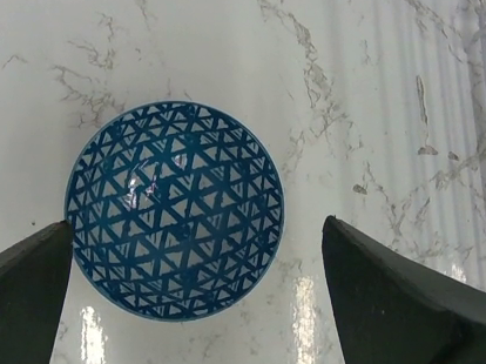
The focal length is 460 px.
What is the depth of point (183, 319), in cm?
23.6
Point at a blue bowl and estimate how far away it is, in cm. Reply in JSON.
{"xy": [175, 208], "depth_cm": 29.4}
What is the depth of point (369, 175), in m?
0.33
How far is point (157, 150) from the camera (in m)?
0.29
